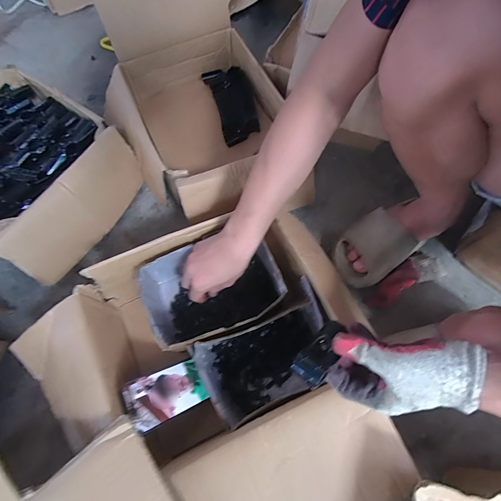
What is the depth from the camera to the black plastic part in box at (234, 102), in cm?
69.9
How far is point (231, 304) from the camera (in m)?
0.470
